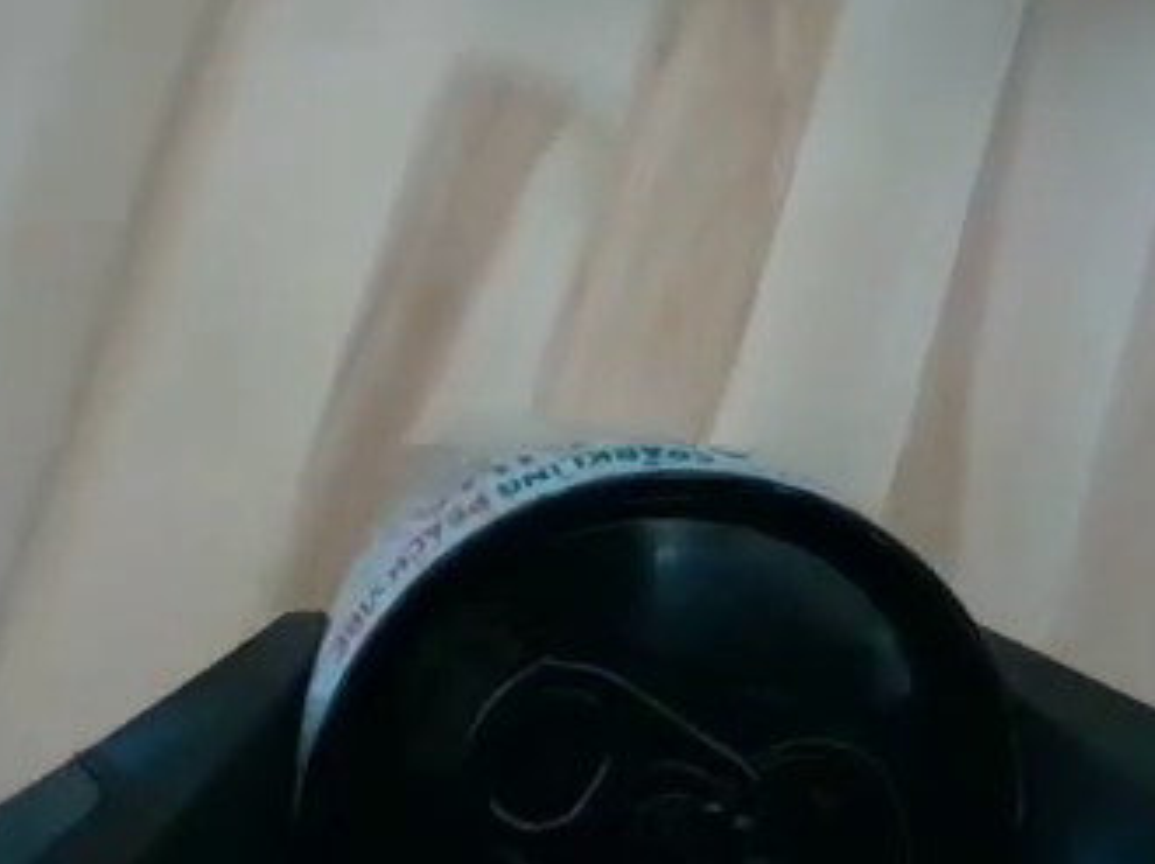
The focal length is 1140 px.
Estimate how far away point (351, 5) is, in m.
0.266
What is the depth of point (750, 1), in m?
0.274
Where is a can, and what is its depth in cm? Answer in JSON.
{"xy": [663, 806], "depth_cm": 8.4}
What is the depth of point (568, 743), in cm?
8.4
